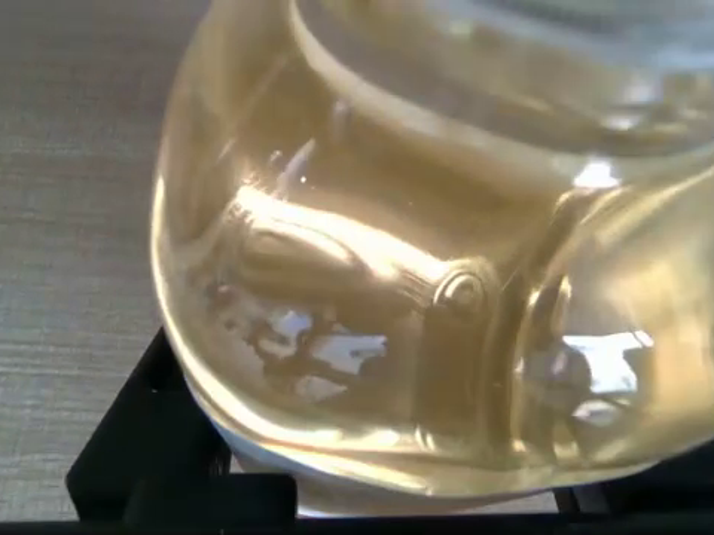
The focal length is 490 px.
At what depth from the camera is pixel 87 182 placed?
190 mm

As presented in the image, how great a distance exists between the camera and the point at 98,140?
0.201m

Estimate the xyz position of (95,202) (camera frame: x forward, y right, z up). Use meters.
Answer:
(0.187, -0.105, 0.026)

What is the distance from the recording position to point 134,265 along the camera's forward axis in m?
0.178

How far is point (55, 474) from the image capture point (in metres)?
0.142

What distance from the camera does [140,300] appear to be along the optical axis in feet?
0.565

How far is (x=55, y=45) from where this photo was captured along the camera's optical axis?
22.3 centimetres

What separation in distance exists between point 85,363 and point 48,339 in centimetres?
1.6

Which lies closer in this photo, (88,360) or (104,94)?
(88,360)

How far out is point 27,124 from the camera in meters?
0.199

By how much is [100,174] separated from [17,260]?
4.7 cm

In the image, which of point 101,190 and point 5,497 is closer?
point 5,497

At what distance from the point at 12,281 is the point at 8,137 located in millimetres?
70

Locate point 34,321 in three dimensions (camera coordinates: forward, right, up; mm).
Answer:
(162, -113, -19)

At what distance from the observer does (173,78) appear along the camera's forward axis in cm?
22.3

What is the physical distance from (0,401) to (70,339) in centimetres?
2.8

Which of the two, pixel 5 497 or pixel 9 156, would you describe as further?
pixel 9 156
